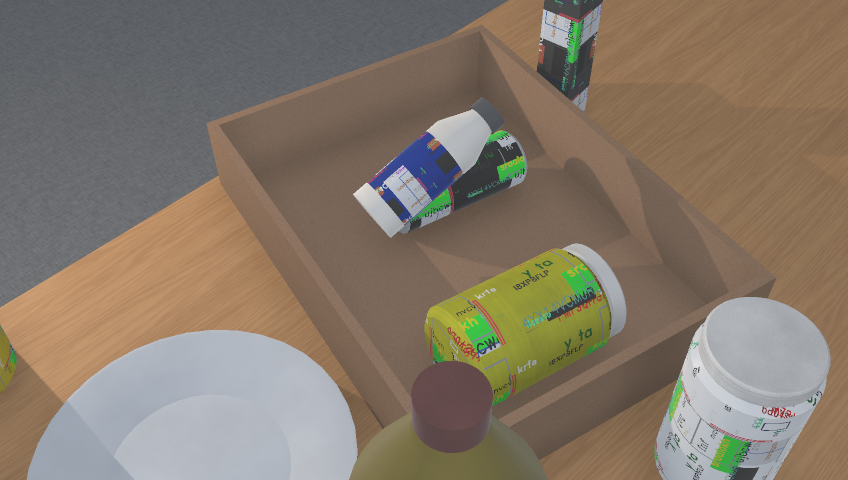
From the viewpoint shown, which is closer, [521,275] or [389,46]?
[521,275]

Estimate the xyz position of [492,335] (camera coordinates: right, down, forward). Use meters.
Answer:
(0.048, 0.067, 0.624)

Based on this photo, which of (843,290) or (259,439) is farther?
(843,290)

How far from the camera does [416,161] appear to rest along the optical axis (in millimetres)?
720

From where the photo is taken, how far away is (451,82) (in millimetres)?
923

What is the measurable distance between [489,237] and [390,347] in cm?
15.0

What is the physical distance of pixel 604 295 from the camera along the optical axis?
0.659 metres

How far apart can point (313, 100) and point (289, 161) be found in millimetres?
70

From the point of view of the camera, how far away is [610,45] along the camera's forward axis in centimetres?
100.8

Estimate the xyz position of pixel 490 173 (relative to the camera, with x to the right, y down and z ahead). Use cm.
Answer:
(6.0, -6.0, 79.7)

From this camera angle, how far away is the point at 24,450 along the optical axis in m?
0.657

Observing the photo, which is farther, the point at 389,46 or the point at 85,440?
the point at 389,46

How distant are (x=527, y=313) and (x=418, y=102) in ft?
1.151

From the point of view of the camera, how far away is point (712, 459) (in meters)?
0.573

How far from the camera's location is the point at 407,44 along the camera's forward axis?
2.049m

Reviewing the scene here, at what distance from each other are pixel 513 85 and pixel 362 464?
573mm

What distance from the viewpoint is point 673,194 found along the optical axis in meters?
0.734
